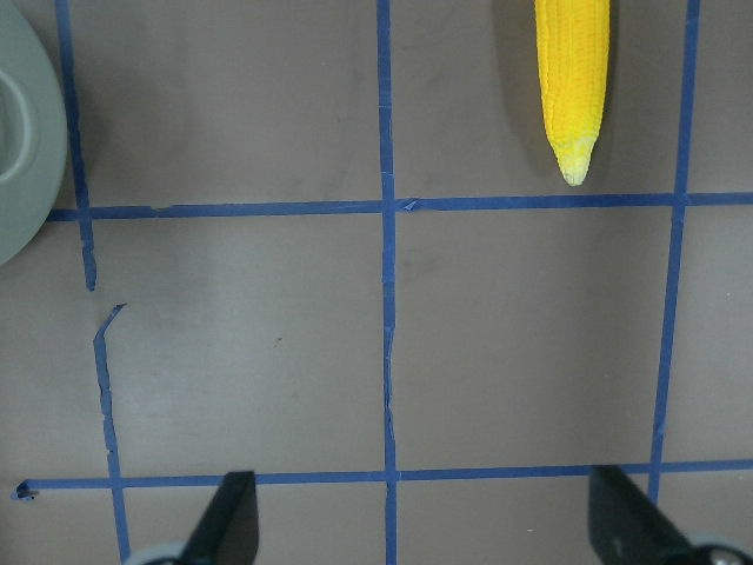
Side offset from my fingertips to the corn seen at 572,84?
I'd say 12.1 centimeters right.
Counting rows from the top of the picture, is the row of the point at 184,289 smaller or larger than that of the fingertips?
The row number is smaller for the point at 184,289.
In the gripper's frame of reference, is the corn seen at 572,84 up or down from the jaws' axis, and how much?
It's 17.4 centimeters up.
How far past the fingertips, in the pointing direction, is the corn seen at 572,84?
24.2 centimeters forward.
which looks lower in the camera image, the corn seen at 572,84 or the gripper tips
In the camera image, the gripper tips appear lower than the corn seen at 572,84.
